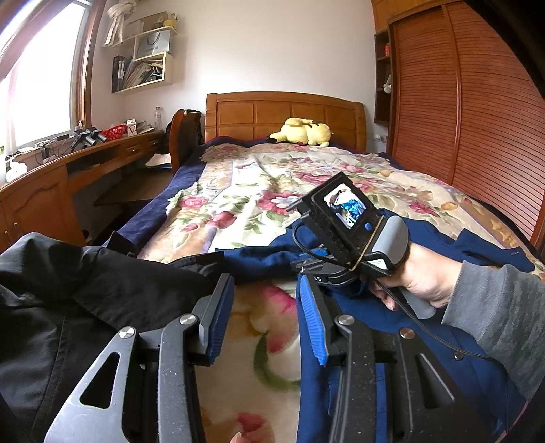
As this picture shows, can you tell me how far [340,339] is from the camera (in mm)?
71

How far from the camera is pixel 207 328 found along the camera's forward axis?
0.075m

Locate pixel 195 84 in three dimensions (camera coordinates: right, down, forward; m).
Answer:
(-0.624, -1.248, 1.436)

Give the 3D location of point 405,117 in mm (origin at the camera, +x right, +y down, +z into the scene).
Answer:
(1077, -866, 1217)

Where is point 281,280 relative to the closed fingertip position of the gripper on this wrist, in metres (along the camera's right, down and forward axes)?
(0.023, 0.051, 0.212)

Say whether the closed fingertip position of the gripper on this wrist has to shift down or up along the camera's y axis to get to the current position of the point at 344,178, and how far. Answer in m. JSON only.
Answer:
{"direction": "up", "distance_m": 0.092}

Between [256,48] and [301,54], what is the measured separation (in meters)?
0.407

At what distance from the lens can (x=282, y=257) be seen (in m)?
0.338

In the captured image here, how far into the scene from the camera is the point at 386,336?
0.229 feet

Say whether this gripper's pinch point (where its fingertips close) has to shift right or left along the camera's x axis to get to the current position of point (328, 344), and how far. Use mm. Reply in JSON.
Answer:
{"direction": "right", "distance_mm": 23}

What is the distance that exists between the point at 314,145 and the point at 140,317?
5.151 ft

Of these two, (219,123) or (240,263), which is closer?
(240,263)

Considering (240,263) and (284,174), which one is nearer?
(240,263)

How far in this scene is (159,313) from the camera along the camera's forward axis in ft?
0.552

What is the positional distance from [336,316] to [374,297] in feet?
0.811

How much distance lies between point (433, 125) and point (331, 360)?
1579 millimetres

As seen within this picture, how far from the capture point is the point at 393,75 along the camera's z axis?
1.131m

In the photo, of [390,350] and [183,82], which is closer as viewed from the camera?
[390,350]

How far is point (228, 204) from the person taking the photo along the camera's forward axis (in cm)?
61.7

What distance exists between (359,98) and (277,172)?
143.1 centimetres

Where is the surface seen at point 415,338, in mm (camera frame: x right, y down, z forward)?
(59, 44, 60)

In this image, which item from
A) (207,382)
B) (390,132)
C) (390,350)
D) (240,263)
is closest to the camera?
(390,350)

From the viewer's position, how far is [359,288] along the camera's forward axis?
272 millimetres

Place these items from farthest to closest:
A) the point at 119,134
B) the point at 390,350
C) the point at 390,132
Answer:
1. the point at 390,132
2. the point at 119,134
3. the point at 390,350

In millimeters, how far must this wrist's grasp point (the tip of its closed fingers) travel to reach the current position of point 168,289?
121

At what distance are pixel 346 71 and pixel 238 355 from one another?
7.182 ft

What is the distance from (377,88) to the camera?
4.927 feet
